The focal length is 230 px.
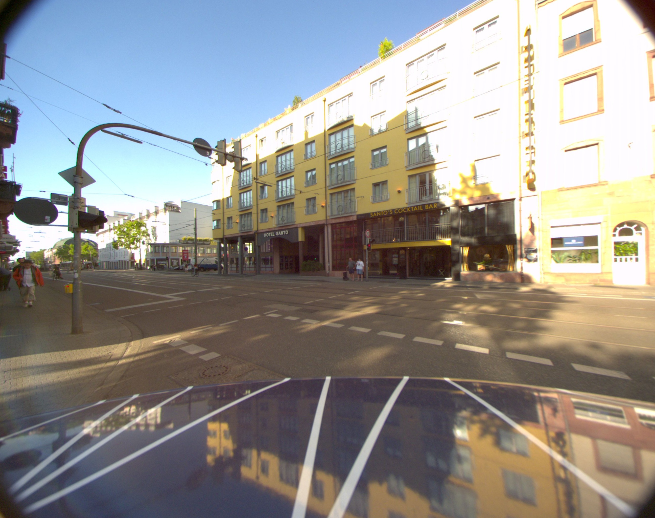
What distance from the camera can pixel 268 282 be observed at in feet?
63.8

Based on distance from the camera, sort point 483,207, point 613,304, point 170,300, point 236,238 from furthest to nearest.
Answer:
point 236,238, point 483,207, point 170,300, point 613,304

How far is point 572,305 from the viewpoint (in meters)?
7.80

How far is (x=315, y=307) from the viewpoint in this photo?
8059 millimetres

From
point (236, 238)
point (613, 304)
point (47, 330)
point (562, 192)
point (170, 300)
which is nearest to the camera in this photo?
point (47, 330)

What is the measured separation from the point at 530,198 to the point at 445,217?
172 inches

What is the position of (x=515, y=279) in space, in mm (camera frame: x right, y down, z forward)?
(10814, 1030, 13304)

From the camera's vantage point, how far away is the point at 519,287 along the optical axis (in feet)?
39.8

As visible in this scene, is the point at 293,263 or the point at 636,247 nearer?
the point at 636,247

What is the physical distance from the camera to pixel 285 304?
870 cm

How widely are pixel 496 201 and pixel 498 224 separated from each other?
141 centimetres

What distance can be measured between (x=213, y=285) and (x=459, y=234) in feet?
56.7

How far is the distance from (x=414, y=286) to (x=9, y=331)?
51.3 ft

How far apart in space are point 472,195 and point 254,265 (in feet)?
87.3

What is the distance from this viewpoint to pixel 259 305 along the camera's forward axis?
8823 millimetres

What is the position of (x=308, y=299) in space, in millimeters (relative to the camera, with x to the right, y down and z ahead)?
(-883, 1635, 9921)

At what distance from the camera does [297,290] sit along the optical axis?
43.8ft

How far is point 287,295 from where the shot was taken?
36.4 ft

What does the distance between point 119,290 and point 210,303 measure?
10432 mm

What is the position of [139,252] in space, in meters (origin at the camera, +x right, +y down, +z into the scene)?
(-61.69, -2.82, 74.91)

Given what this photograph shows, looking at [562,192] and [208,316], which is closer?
[208,316]

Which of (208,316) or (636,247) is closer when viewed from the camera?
(208,316)

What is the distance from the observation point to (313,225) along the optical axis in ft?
72.7
